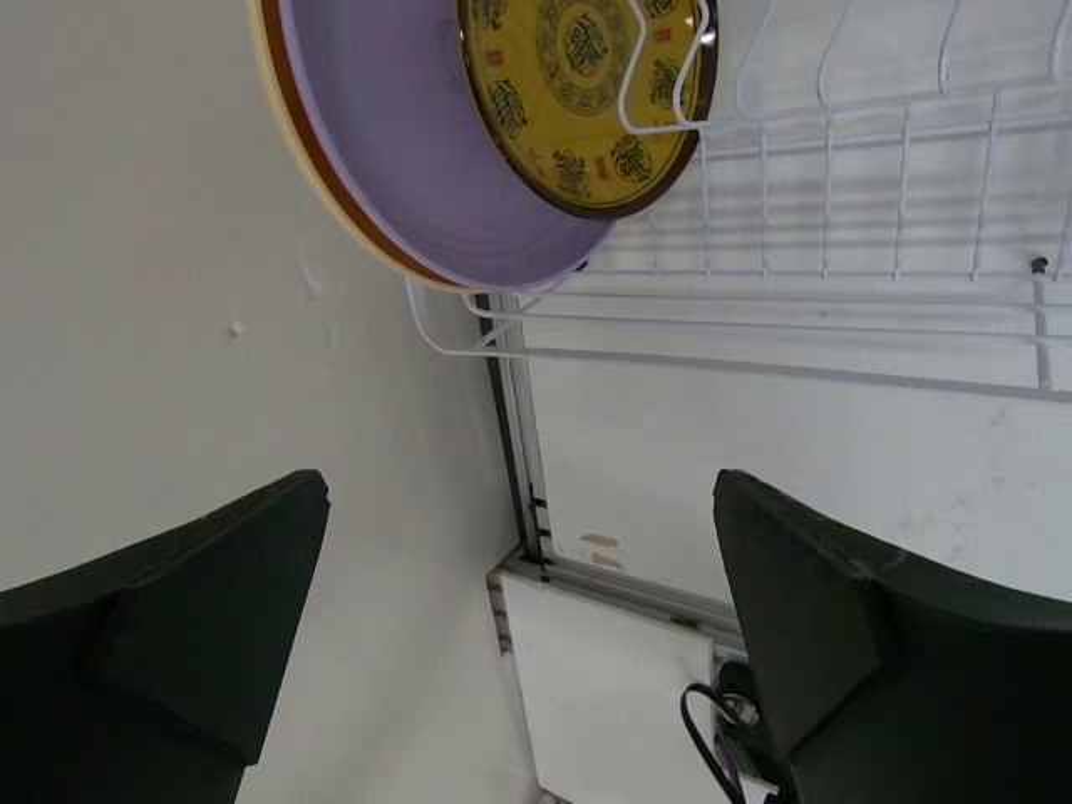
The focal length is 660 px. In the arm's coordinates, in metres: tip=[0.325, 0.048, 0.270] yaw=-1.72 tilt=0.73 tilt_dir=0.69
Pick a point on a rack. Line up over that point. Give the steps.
Rack: at (865, 221)
Spot straight below the gripper: (798, 274)
Error right in the picture ≈ 0.028 m
Error up in the picture ≈ 0.029 m
Picture right, in the arm's axes = (cos(yaw), sin(yaw)) = (cos(-1.72), sin(-1.72)) = (-0.149, -0.989)
Picture up, in the arm's axes = (-sin(yaw), cos(yaw)) = (0.989, -0.149)
Move = error right × picture right + error up × picture up = 0.028 × (-0.149, -0.989) + 0.029 × (0.989, -0.149) = (0.025, -0.032) m
Target = tip + move = (0.325, 0.048) + (0.025, -0.032) = (0.350, 0.016) m
Length of the move = √(0.025² + (-0.032)²) = 0.041 m
Lined up to begin with (within 0.02 m)? 0.041 ≥ 0.02, so no
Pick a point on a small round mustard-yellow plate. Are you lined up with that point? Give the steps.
Small round mustard-yellow plate: at (545, 59)
Spot straight below the gripper: (798, 274)
Error right in the picture ≈ -0.092 m
Error up in the picture ≈ 0.098 m
Picture right, in the arm's axes = (cos(yaw), sin(yaw)) = (cos(-1.72), sin(-1.72)) = (-0.149, -0.989)
Picture up, in the arm's axes = (-sin(yaw), cos(yaw)) = (0.989, -0.149)
Move = error right × picture right + error up × picture up = -0.092 × (-0.149, -0.989) + 0.098 × (0.989, -0.149) = (0.111, 0.076) m
Target = tip + move = (0.325, 0.048) + (0.111, 0.076) = (0.436, 0.124) m
Length of the move = √(0.111² + 0.076²) = 0.135 m
Lined up (within 0.02 m)? 0.135 ≥ 0.02, so no
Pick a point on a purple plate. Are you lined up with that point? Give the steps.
Purple plate: at (404, 138)
Spot straight below the gripper: (798, 274)
Error right in the picture ≈ -0.124 m
Error up in the picture ≈ 0.068 m
Picture right, in the arm's axes = (cos(yaw), sin(yaw)) = (cos(-1.72), sin(-1.72)) = (-0.149, -0.989)
Picture up, in the arm's axes = (-sin(yaw), cos(yaw)) = (0.989, -0.149)
Move = error right × picture right + error up × picture up = -0.124 × (-0.149, -0.989) + 0.068 × (0.989, -0.149) = (0.086, 0.113) m
Target = tip + move = (0.325, 0.048) + (0.086, 0.113) = (0.411, 0.161) m
Length of the move = √(0.086² + 0.113²) = 0.142 m
Lined up (within 0.02 m)? 0.142 ≥ 0.02, so no
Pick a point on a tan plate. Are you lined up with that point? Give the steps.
Tan plate: at (270, 59)
Spot straight below the gripper: (798, 274)
Error right in the picture ≈ -0.127 m
Error up in the picture ≈ 0.094 m
Picture right, in the arm's axes = (cos(yaw), sin(yaw)) = (cos(-1.72), sin(-1.72)) = (-0.149, -0.989)
Picture up, in the arm's axes = (-sin(yaw), cos(yaw)) = (0.989, -0.149)
Move = error right × picture right + error up × picture up = -0.127 × (-0.149, -0.989) + 0.094 × (0.989, -0.149) = (0.112, 0.112) m
Target = tip + move = (0.325, 0.048) + (0.112, 0.112) = (0.437, 0.160) m
Length of the move = √(0.112² + 0.112²) = 0.158 m
Lined up (within 0.02 m)? 0.158 ≥ 0.02, so no
